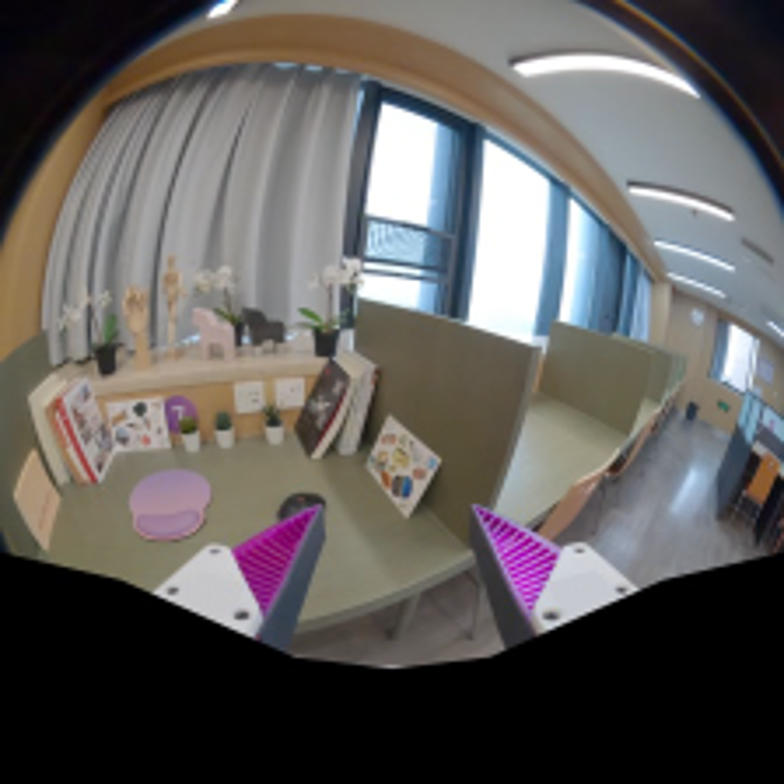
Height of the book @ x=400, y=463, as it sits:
12.4 centimetres
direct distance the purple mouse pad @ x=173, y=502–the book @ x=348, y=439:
48.6 centimetres
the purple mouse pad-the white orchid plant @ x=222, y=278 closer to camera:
the purple mouse pad
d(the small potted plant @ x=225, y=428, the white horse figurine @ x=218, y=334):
27.0 centimetres
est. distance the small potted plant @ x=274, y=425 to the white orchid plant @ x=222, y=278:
48.5 centimetres
